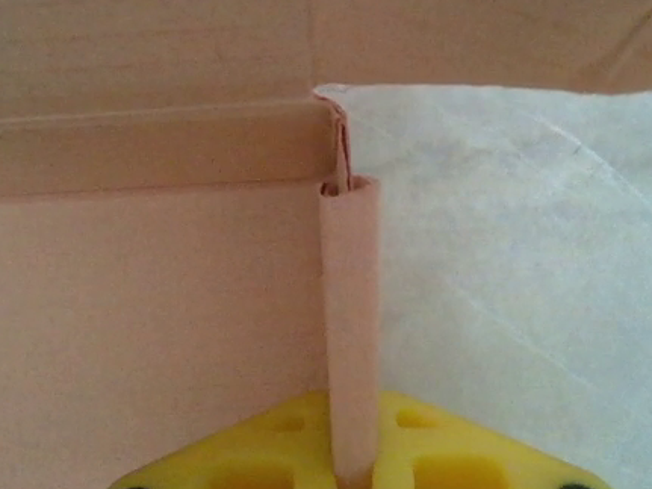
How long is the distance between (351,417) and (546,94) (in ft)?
0.225

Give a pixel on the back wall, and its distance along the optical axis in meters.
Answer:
(94,149), 0.100 meters

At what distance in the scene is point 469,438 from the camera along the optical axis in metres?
0.076

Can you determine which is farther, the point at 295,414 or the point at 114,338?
the point at 114,338

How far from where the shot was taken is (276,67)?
0.096 meters

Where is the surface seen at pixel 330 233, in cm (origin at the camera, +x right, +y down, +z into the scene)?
(0.1, -0.1, 6.4)

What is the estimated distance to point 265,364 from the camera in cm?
10.9

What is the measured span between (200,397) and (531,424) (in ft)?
0.202

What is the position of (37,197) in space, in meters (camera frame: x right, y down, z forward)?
(-0.050, -0.008, 0.105)

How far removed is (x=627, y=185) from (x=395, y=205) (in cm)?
4.3

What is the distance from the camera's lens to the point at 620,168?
106mm

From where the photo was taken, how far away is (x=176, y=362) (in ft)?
0.356

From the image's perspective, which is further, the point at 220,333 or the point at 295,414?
the point at 220,333

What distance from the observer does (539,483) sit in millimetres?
65

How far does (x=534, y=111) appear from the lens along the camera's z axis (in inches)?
4.09

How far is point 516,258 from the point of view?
10.8cm

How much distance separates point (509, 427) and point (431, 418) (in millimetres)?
39

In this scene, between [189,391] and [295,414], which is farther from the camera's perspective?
[189,391]
